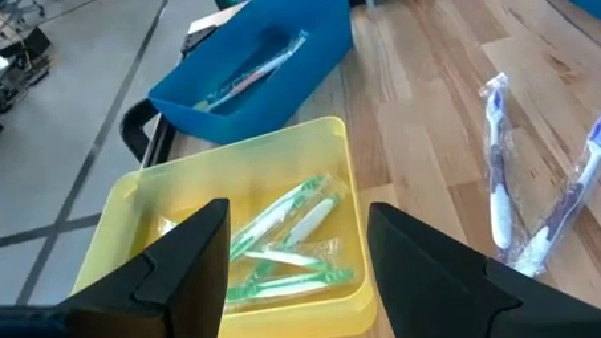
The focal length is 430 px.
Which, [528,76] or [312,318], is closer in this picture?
[312,318]

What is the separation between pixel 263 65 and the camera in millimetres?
611

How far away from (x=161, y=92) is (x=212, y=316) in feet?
1.760

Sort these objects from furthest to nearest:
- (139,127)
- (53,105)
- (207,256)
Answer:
(53,105), (139,127), (207,256)

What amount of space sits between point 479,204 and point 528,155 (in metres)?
0.066

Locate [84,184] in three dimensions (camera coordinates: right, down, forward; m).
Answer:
(-1.152, 0.086, 2.190)

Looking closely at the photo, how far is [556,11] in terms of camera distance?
504mm

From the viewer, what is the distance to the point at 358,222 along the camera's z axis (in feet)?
1.075

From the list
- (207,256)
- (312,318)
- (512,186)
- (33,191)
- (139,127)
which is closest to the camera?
(207,256)

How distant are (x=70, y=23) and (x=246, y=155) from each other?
490.8cm

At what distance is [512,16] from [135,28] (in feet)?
11.978

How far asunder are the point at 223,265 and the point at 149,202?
40.7 cm

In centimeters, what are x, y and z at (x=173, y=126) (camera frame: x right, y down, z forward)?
(-18.2, -6.0, 59.5)

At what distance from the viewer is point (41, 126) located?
2890mm

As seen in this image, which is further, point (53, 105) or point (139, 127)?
point (53, 105)

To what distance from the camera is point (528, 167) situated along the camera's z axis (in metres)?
0.376

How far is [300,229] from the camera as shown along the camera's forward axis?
1.310 feet

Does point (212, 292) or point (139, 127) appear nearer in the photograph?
point (212, 292)

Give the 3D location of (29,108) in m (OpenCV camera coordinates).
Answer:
(-2.145, -0.481, 3.193)

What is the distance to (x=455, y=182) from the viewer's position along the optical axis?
0.390 meters

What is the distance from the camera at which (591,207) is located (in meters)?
0.335

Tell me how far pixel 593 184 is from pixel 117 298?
0.380m

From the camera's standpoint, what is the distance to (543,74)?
444mm
